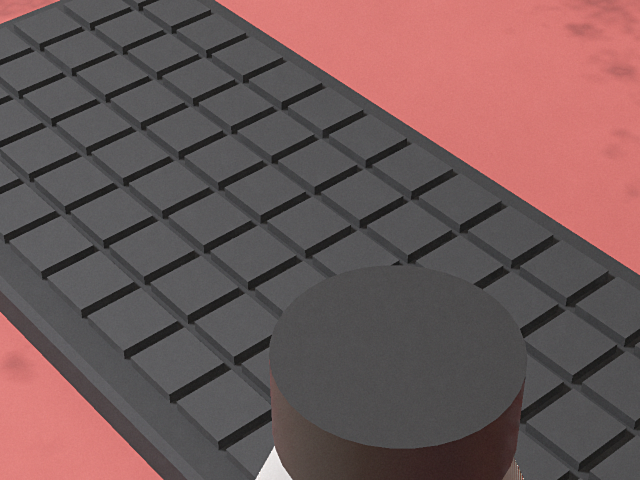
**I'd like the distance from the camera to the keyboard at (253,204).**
37.2cm.

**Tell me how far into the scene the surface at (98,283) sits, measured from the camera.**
34.8cm.

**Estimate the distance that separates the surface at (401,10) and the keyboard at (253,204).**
13.9cm.

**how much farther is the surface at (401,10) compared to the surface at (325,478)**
32.7cm.

